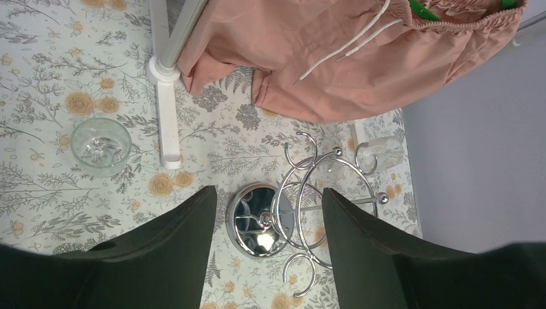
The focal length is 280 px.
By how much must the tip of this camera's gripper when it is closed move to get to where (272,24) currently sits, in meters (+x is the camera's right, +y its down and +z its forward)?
(0.000, -0.225, 0.276)

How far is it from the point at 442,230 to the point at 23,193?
3.264ft

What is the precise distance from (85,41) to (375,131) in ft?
2.37

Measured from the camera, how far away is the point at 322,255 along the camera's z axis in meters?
0.62

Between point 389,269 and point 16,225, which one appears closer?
point 389,269

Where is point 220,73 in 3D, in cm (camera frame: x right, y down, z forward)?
(-10.5, -16.3, 53.7)

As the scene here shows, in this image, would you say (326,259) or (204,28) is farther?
(326,259)

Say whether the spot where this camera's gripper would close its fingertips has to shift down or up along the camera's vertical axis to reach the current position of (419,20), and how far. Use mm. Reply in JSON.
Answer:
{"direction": "up", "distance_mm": 202}

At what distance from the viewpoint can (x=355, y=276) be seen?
3.65 inches

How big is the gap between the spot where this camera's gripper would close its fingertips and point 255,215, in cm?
40.4

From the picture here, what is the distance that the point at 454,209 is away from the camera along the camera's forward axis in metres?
0.82

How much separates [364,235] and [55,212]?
1.548 ft

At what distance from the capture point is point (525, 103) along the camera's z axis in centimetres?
69.1

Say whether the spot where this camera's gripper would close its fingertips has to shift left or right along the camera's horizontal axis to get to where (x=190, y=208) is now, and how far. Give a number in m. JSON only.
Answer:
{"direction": "left", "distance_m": 0.031}

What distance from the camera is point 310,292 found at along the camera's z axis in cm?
58.6

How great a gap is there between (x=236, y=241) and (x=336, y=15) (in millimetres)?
412

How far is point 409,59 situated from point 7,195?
2.030 feet

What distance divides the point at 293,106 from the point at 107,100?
0.37 meters

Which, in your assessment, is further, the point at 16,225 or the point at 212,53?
the point at 212,53

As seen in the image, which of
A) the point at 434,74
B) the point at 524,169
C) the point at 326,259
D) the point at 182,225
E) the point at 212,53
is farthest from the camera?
the point at 524,169

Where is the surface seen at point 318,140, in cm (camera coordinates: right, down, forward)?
(11.0, -4.2, 69.2)

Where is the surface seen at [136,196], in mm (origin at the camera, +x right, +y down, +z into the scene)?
(-229, 65, 458)

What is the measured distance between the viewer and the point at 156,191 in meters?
0.47

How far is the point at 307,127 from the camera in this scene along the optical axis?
68.3 cm

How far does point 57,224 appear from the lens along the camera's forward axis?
1.302ft

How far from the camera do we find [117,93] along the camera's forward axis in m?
0.48

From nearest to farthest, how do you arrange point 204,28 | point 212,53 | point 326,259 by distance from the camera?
point 204,28 → point 212,53 → point 326,259
